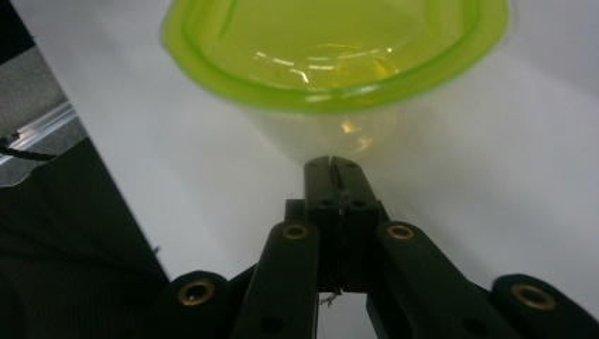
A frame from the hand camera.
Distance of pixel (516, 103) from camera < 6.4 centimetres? No.
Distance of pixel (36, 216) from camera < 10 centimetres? No.
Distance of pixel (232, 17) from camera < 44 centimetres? Yes.
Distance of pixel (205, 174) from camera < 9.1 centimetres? No.
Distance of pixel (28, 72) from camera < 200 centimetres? Yes.
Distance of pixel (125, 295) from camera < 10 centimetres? No.
